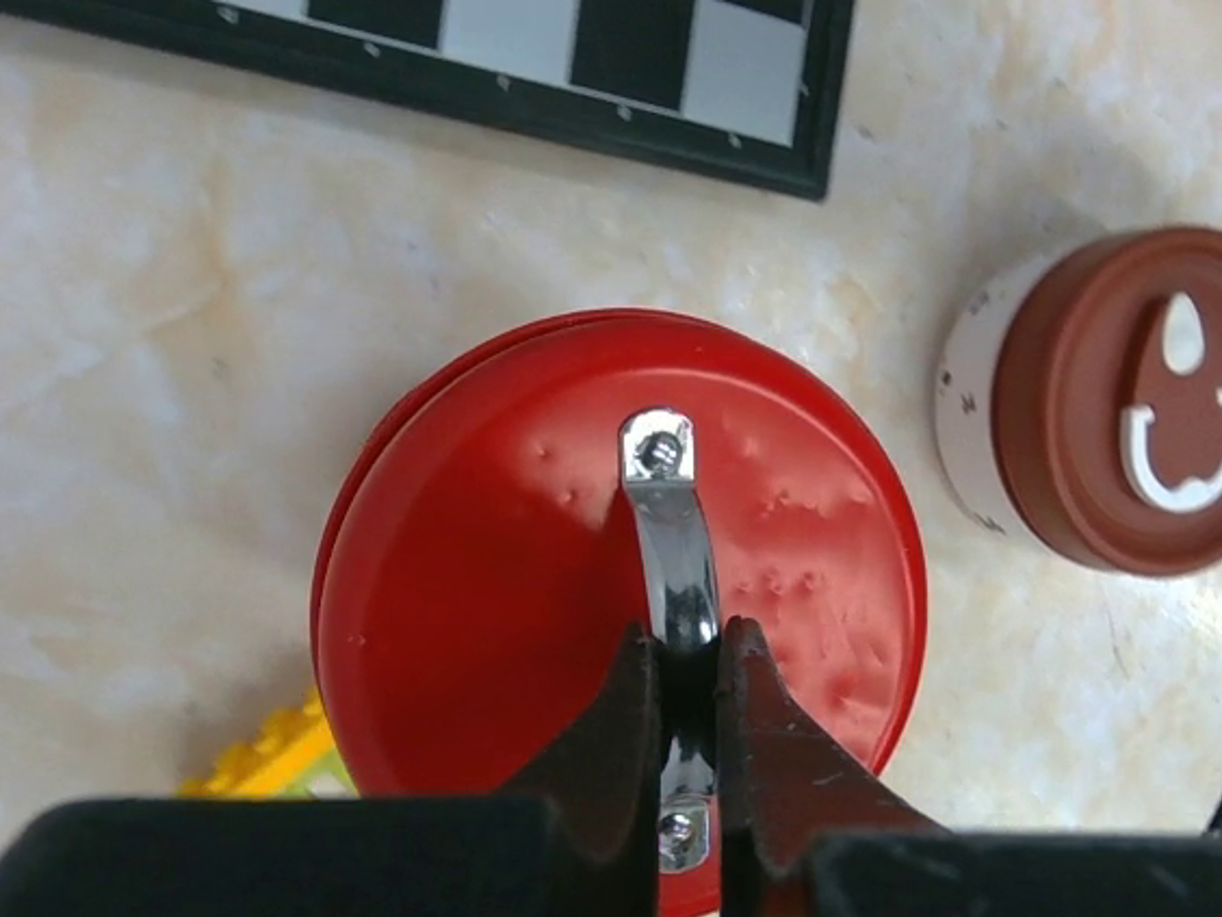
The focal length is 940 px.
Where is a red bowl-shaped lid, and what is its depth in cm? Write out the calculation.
Pixel: (477, 573)
Edges: (318, 566), (915, 530)
Size in pixels = sqrt((915 - 318)^2 + (566 - 530)^2) = 598 px
Real size ≈ 9.7 cm
Distance from the camera = focal length * real size / size in pixels = 940 * 9.7 / 598 = 15.2 cm
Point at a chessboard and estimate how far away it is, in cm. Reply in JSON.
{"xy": [694, 85], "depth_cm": 28.1}
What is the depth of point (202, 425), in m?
0.269
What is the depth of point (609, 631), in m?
0.146
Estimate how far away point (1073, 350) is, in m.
0.286
